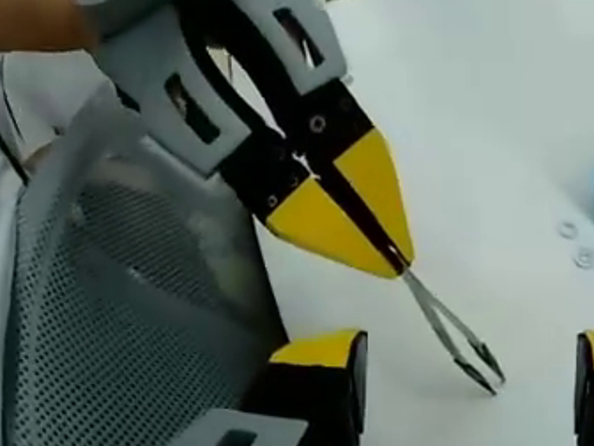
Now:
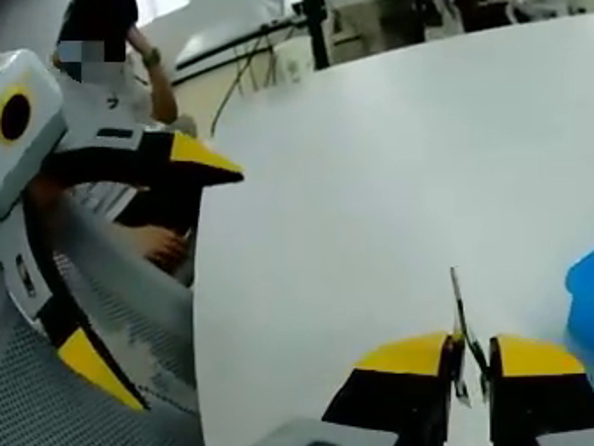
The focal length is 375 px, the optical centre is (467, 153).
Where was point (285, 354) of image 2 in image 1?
hidden
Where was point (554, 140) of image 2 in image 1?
[561, 61]
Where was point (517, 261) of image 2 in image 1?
[547, 145]
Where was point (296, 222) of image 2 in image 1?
hidden
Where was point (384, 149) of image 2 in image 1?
[411, 63]
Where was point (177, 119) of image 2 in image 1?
hidden
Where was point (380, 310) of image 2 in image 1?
[439, 184]
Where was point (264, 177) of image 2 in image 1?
hidden
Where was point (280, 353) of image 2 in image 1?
hidden
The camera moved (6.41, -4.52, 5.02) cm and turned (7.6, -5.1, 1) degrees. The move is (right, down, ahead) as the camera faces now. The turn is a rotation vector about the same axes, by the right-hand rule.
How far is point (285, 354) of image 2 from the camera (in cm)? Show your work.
Same point in image 1: hidden, so can't triangulate
Depth by eye ≈ 20.4 cm
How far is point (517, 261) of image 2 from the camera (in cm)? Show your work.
Same point in image 1: (547, 145)
Lens distortion: small
Corrected for the turn = (547, 145) rotated by (-7.6, 5.1, -1) degrees = (584, 194)
Shift in x = 584 - 517 = 67 px
Pixels from centre = 584 - 467 = 117 px
Depth = (focal length × move right - pixels from centre × move ahead) / shift = (375 × 6.41 - 117 × 5.02) / 67 = (2403.75 - 587.34) / 67 = 1816.41 / 67 = 27.1 cm
